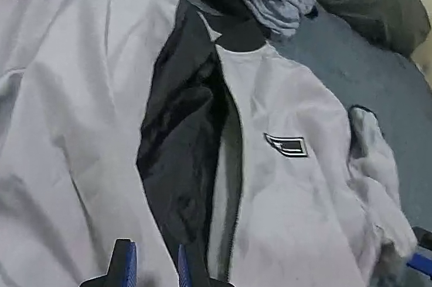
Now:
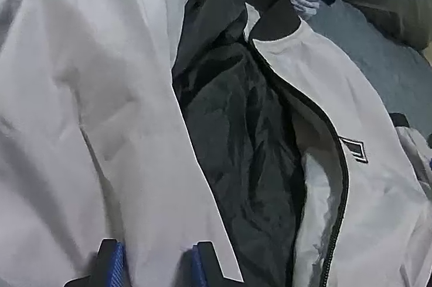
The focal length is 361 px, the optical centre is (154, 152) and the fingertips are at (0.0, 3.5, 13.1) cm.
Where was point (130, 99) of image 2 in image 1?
[100, 158]
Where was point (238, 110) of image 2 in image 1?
[205, 144]
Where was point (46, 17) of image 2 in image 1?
[40, 91]
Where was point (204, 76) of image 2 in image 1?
[176, 116]
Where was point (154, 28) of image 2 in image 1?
[121, 95]
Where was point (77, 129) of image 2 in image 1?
[68, 178]
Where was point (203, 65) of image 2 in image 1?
[176, 105]
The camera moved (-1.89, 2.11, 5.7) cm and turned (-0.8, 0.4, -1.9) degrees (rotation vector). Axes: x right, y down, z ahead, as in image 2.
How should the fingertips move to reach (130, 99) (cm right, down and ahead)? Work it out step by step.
Match in image 1: (100, 158)
Lens distortion: small
Corrected for the turn = (100, 158) rotated by (0.8, -0.4, 1.9) degrees = (97, 151)
Disparity in y = 151 − 99 = 52 px
Pixels from centre = 151 − 152 = -1 px
Depth = (focal length × move down − pixels from centre × move ahead) ÷ disparity = (361 × 2.11 − (-1) × 5.7) ÷ 52 = (761.71 − (-5.7)) ÷ 52 = 767.41 ÷ 52 = 14.8 cm
Right of the camera = (x − centre x) × depth ÷ focal length = (130 − 154) × 14.8 ÷ 361 = -1.0 cm
Down from the camera = (y − centre y) × depth ÷ focal length = (99 − 152) × 14.8 ÷ 361 = -2.2 cm
From the fingertips = (right, down, depth) − fingertips = (-1.0, -2.2, 14.8) − (0.0, 3.5, 13.1) = (-1.0, -5.7, 1.7) cm
Between the fingers? no
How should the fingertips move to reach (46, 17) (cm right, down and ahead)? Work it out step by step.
Match in image 1: (40, 91)
Lens distortion: too large to triangulate
Estimated depth ≈ 15.3 cm
Right of the camera ≈ -5.0 cm
Down from the camera ≈ -6.2 cm
From the fingertips = (right, down, depth) − fingertips = (-5.0, -6.2, 15.3) − (0.0, 3.5, 13.1) = (-5.0, -9.7, 2.2) cm
Between the fingers? no
